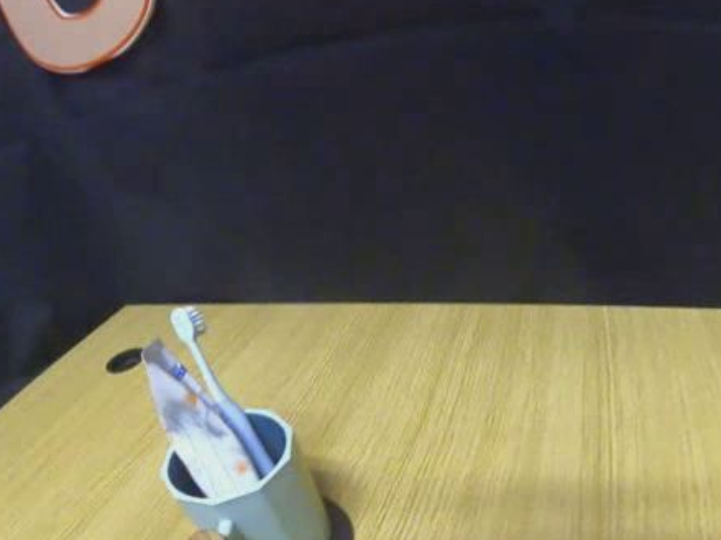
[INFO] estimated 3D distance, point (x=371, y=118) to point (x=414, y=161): 0.069m
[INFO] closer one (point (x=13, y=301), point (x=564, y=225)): point (x=564, y=225)
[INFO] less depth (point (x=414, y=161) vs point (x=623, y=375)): point (x=623, y=375)
